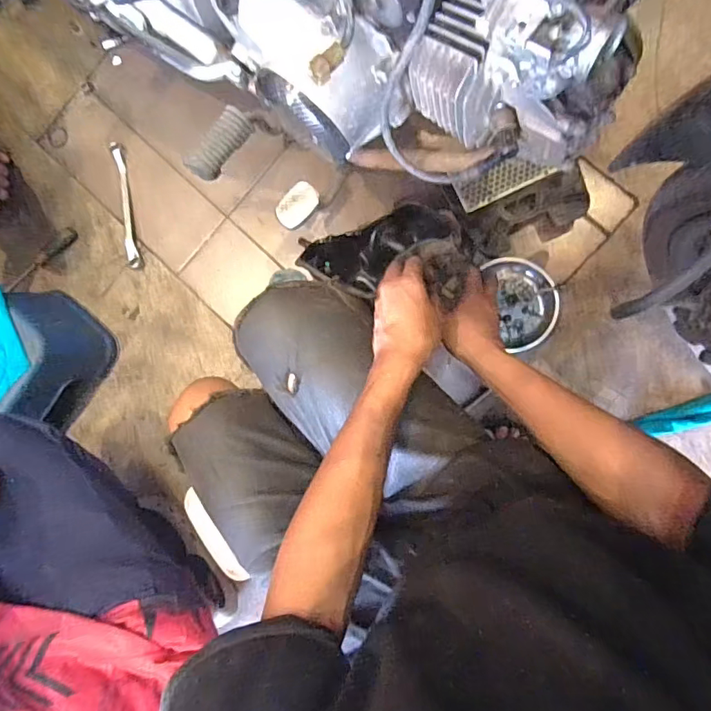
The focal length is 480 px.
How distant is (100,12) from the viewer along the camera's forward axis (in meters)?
0.489

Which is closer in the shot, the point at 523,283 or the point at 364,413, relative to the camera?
the point at 364,413

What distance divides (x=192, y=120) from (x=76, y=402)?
580 millimetres

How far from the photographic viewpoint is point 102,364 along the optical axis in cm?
93.3

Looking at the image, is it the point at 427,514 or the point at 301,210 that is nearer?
the point at 427,514

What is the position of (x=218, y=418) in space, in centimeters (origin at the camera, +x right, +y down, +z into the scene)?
(-16.9, 7.8, 59.3)

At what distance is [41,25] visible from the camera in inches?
38.45

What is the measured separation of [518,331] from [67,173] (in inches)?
35.93

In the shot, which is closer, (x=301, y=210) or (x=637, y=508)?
(x=637, y=508)

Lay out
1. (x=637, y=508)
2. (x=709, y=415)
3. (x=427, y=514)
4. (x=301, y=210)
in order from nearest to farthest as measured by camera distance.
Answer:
(x=637, y=508) → (x=427, y=514) → (x=301, y=210) → (x=709, y=415)

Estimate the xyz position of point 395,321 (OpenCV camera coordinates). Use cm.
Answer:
(4.0, -3.4, 47.9)

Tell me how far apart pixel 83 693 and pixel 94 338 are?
58.6 centimetres

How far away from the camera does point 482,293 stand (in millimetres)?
582

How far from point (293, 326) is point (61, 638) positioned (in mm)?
481

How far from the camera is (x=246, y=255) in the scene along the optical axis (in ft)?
2.937

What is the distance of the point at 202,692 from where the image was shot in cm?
31.2

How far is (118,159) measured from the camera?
36.58 inches

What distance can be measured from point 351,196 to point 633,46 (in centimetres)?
50.4

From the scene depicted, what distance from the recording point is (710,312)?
1.438ft

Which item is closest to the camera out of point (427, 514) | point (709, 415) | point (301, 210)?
point (427, 514)

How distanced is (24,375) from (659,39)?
119.9 centimetres

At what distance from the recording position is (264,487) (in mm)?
576

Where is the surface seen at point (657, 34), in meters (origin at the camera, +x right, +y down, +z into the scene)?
(0.511, -0.543, 0.811)
